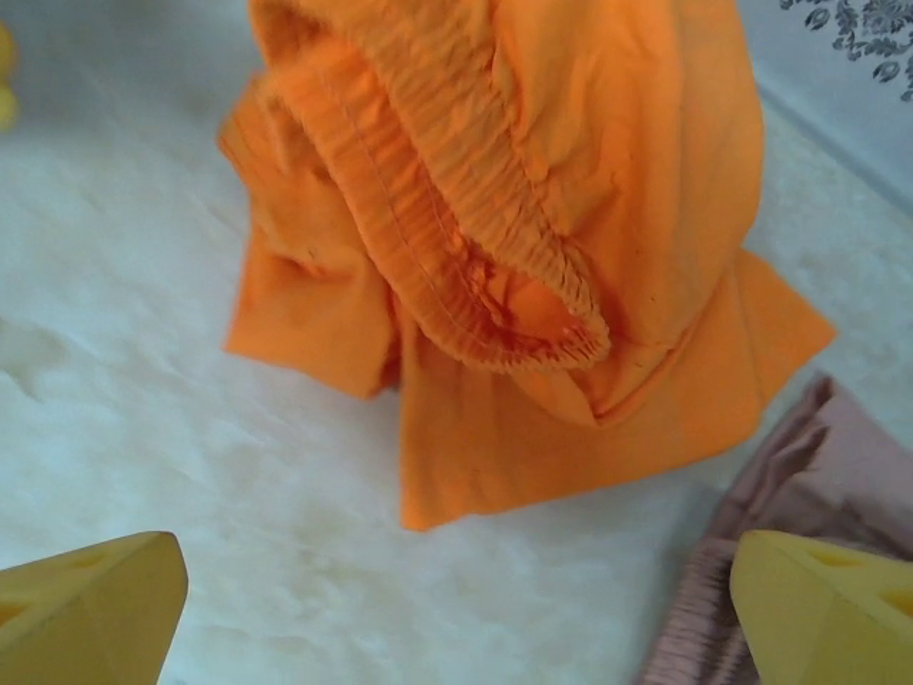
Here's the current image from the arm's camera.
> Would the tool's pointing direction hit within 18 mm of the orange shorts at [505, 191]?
No
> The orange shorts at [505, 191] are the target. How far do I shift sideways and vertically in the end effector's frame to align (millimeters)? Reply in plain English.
Shift 18 mm right and 35 mm up.
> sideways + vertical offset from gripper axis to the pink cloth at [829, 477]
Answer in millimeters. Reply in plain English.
Move 193 mm right and 113 mm down.
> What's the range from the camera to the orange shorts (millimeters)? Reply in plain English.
I'd say 203 mm.
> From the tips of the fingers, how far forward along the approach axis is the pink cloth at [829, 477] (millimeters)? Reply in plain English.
Approximately 161 mm.
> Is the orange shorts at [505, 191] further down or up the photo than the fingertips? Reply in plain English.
In the photo, the orange shorts at [505, 191] appears further up.
